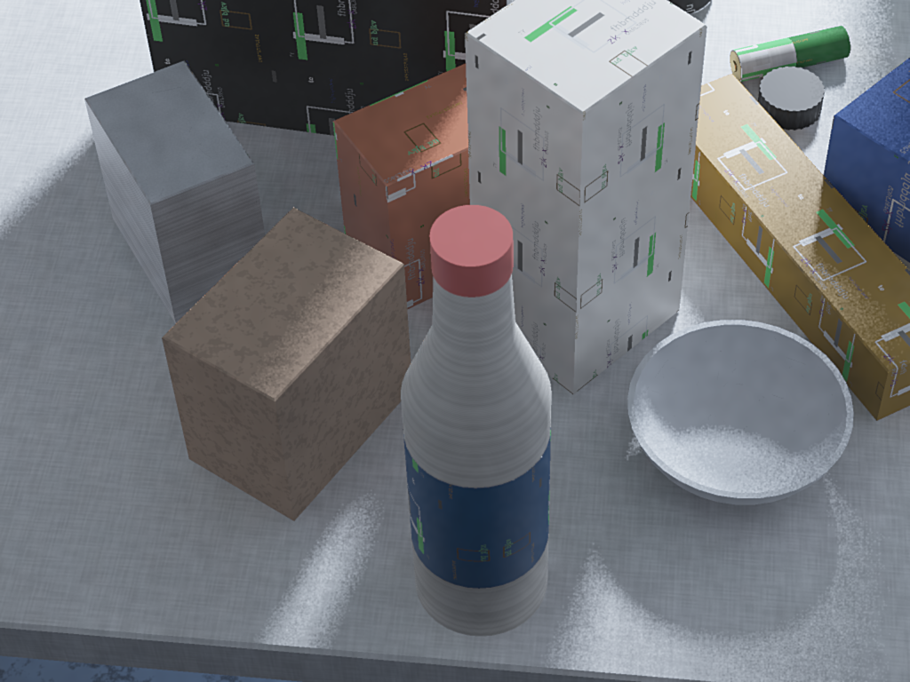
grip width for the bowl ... 4.1 inches
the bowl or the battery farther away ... The battery
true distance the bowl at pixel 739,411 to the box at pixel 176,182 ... 11.4 inches
